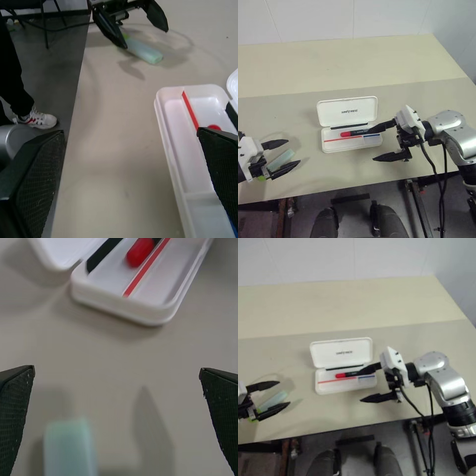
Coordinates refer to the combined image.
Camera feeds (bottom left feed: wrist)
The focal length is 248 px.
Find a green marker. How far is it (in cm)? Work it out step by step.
Pixel: (70, 465)
Endpoints: (43, 465), (96, 463)
Apparent size = √((96 − 43)² + (465 − 463)²) = 53 px
True size ≈ 2.5 cm
Depth = focal length × true size ÷ apparent size = 248 × 2.5 ÷ 53 = 11.7 cm
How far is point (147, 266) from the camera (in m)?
0.227
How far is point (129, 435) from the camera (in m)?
0.133
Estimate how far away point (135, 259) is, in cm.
22.2
